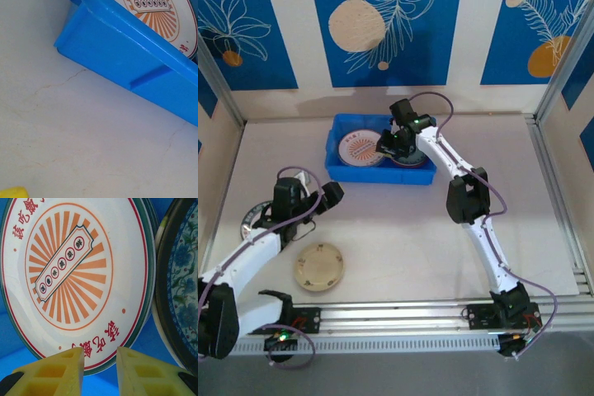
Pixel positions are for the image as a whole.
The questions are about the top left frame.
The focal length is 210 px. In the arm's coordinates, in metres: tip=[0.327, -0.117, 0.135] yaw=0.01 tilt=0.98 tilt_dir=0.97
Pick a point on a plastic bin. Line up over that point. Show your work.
Plastic bin: pixel (161, 73)
Going straight down, the gripper lands at: (45, 191)
Error right in the picture ≈ 0.080 m
Error up in the picture ≈ 0.112 m
Picture right, in the arm's axes = (cos(yaw), sin(yaw)) = (cos(0.01), sin(0.01)) = (1.000, 0.010)
Picture up, in the arm's axes = (-sin(yaw), cos(yaw)) = (-0.010, 1.000)
Move = error right × picture right + error up × picture up = 0.080 × (1.000, 0.010) + 0.112 × (-0.010, 1.000) = (0.079, 0.113) m
New position = tip + move = (0.327, -0.117) + (0.079, 0.113) = (0.406, -0.004) m
Distance to move = √(0.079² + 0.113²) = 0.138 m
Already lined up (within 0.02 m)? 0.138 ≥ 0.02, so no
